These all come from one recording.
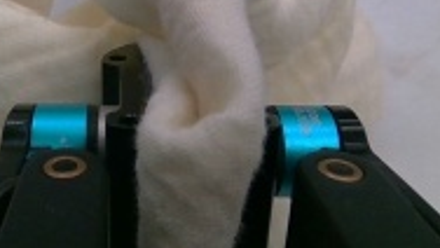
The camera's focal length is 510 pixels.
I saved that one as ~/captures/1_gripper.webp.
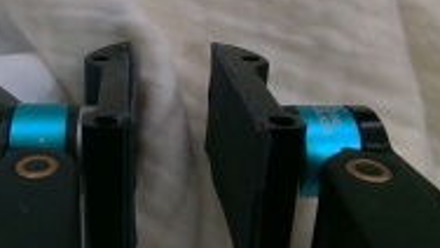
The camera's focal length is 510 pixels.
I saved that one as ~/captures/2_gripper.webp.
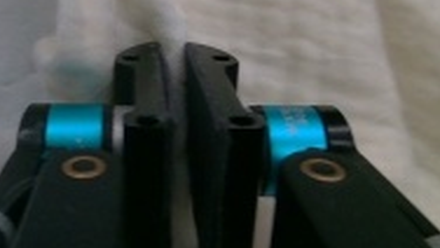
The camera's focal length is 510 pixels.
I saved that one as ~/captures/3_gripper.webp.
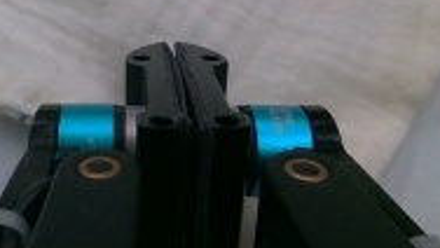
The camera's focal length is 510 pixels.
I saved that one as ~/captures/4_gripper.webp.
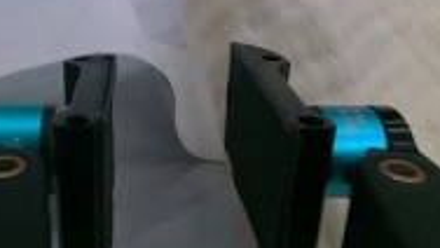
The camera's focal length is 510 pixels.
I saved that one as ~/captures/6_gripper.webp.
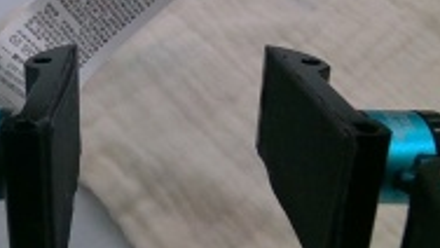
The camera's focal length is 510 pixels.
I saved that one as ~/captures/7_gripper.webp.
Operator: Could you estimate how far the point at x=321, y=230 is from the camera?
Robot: 85mm
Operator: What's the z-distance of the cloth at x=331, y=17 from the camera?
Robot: 202mm
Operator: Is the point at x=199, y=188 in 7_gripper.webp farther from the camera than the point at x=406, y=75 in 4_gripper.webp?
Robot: yes
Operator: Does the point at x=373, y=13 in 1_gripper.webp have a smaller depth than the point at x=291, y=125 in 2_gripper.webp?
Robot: no
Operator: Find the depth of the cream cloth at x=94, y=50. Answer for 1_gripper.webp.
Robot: 101mm
